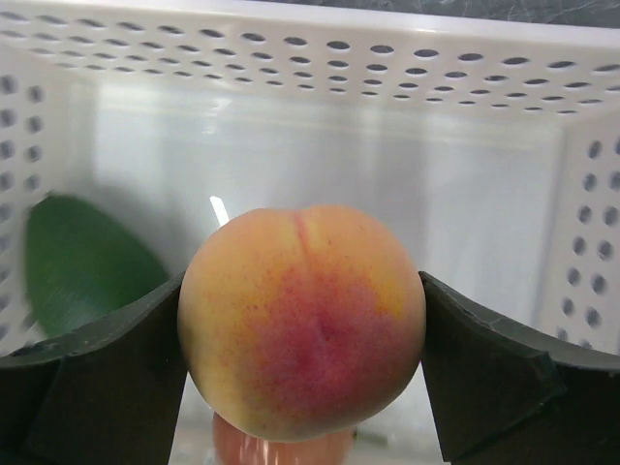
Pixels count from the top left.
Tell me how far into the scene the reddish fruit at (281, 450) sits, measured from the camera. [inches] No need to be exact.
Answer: 6 in
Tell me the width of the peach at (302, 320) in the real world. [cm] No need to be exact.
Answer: 7 cm
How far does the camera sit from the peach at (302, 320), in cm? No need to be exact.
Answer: 9 cm
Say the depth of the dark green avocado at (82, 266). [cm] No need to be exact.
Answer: 17 cm
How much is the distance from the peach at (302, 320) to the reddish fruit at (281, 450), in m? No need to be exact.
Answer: 0.10 m
